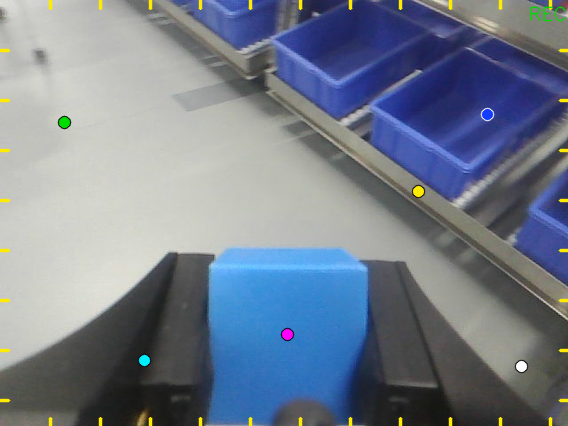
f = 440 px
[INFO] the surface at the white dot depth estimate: 1.19 m
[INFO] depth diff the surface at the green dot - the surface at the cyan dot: 1.59 m
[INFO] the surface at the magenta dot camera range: 0.10 m
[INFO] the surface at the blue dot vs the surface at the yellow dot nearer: The surface at the yellow dot
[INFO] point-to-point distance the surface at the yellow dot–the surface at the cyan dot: 1.30 m
